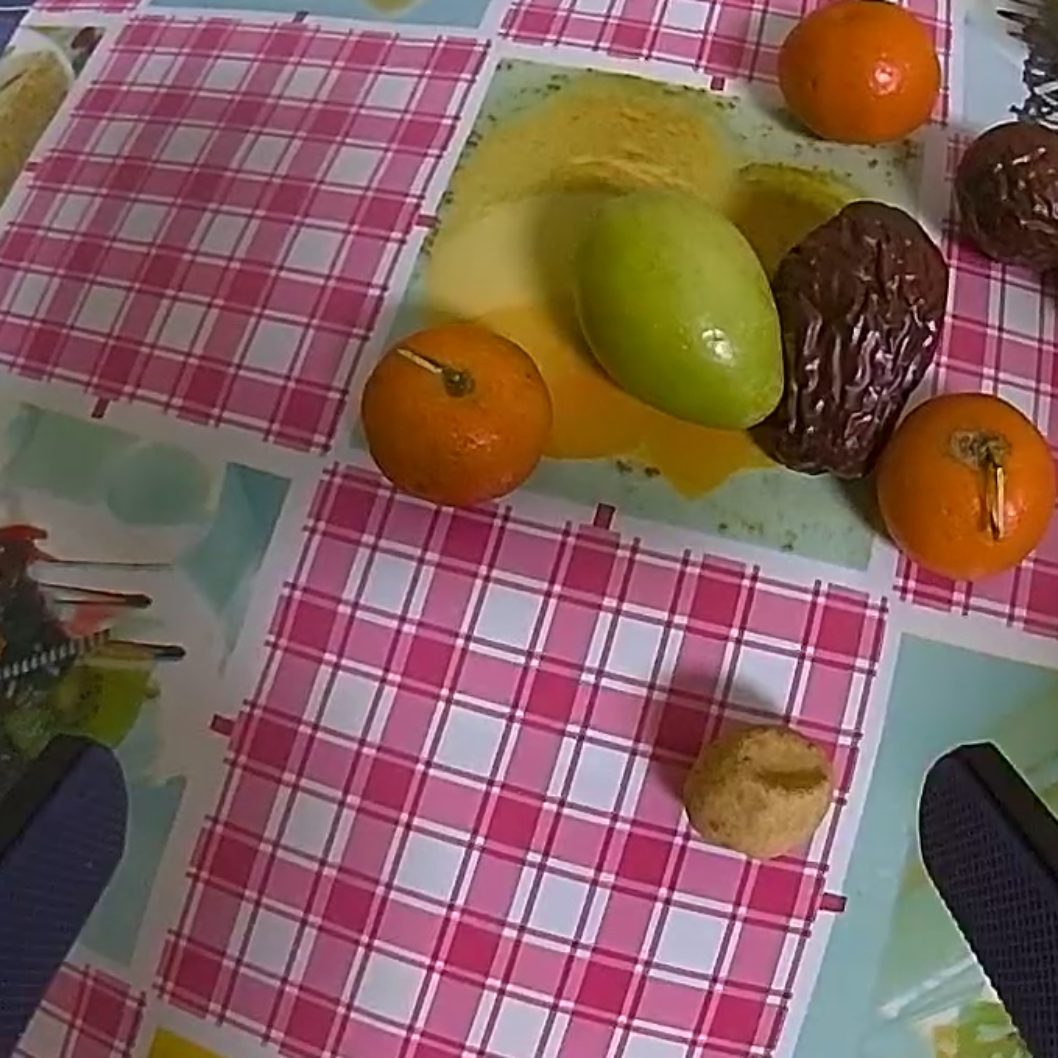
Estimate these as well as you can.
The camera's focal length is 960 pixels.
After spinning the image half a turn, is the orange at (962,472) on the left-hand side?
Yes
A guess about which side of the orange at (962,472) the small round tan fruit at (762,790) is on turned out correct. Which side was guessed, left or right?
Left
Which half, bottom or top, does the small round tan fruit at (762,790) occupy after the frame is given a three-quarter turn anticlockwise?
Bottom
